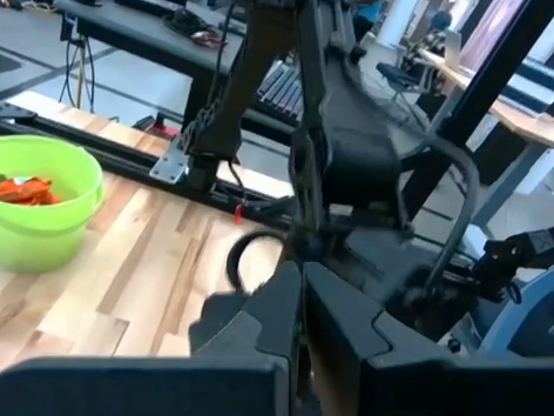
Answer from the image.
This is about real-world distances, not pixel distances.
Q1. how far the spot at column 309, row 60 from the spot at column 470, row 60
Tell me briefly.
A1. About 3.35 m, straight-line.

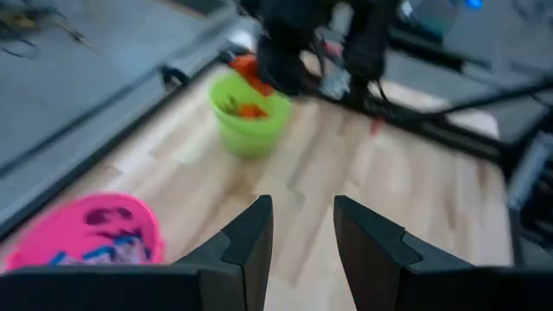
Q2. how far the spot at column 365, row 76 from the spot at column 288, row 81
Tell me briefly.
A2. About 0.35 m, straight-line.

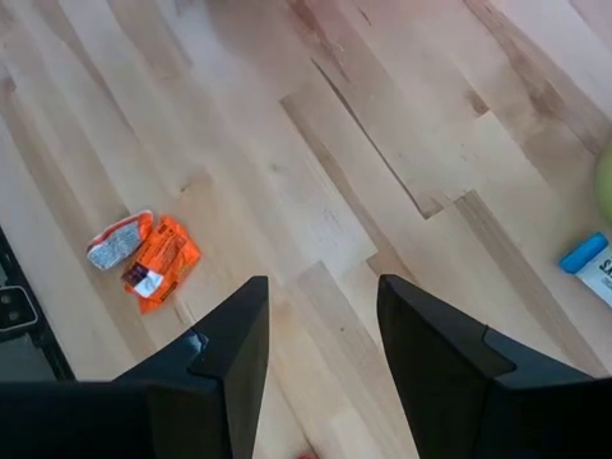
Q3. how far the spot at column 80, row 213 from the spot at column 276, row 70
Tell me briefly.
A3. About 0.24 m, straight-line.

